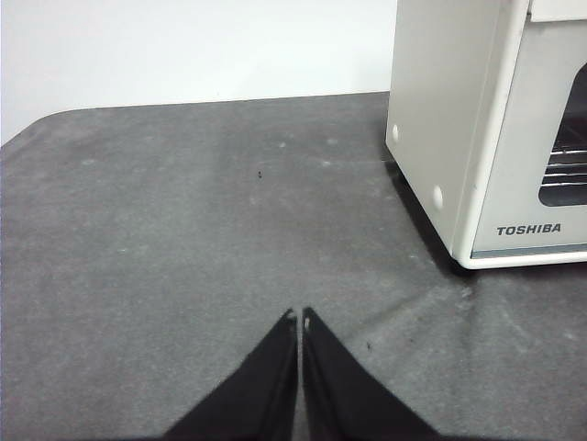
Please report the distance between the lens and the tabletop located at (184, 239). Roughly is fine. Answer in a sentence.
From the lens, the tabletop located at (184, 239) is about 0.37 m away.

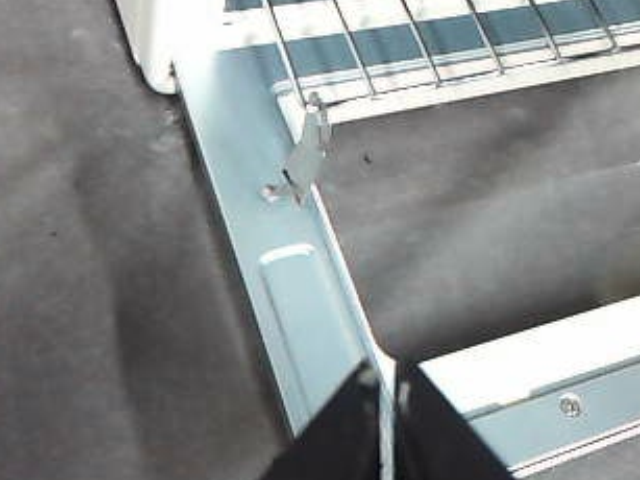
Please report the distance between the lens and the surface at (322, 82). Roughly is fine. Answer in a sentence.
From the lens, the surface at (322, 82) is about 0.34 m away.

